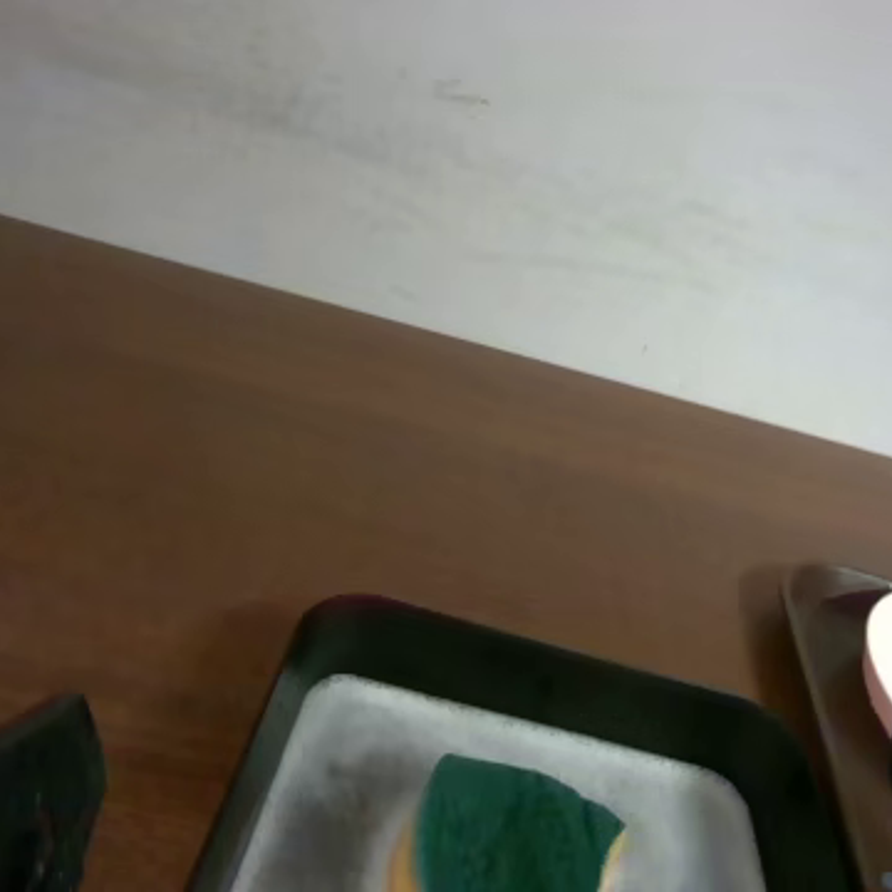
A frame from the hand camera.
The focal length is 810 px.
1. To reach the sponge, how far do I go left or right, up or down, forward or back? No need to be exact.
0 centimeters to the right, 14 centimeters down and 9 centimeters forward
